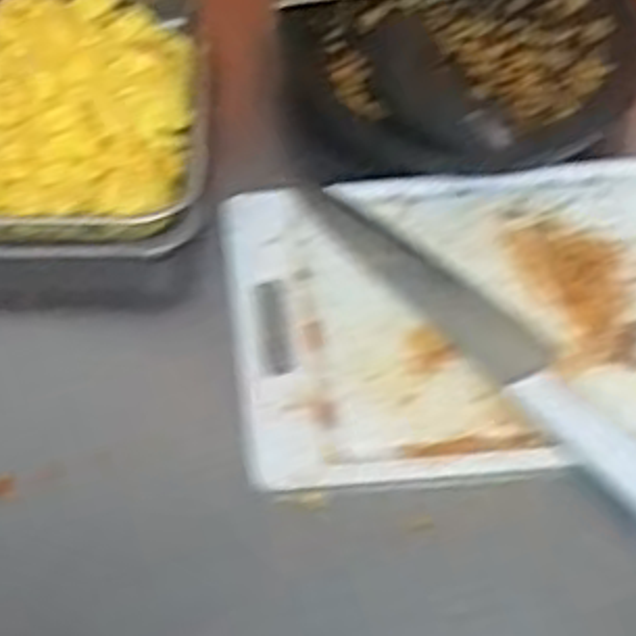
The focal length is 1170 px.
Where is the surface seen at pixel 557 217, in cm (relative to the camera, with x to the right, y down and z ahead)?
(16.9, -7.2, 85.9)

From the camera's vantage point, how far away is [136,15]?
93.8cm

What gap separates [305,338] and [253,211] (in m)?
0.110

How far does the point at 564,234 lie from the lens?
2.798ft

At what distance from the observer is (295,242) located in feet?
2.767

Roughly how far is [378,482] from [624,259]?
243mm

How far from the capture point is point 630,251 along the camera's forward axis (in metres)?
0.847

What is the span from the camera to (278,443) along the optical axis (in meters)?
0.759

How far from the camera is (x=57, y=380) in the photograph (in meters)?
0.798

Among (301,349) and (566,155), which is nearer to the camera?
(301,349)

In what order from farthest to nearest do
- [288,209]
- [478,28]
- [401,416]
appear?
1. [478,28]
2. [288,209]
3. [401,416]

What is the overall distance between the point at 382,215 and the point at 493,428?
0.616ft

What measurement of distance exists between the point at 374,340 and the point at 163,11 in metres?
0.347

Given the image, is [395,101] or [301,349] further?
[395,101]

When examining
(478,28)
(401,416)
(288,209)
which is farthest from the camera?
(478,28)

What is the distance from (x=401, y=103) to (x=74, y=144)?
0.253 metres

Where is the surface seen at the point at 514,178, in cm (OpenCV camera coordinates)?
(14.2, -10.3, 87.4)

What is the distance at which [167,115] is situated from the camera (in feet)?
2.828

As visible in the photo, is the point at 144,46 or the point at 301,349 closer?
the point at 301,349

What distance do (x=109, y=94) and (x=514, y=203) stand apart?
12.08 inches

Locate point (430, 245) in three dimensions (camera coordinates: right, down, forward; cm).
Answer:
(7.9, -5.3, 85.1)

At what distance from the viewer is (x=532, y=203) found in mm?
863

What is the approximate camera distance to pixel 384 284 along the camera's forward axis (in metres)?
0.828
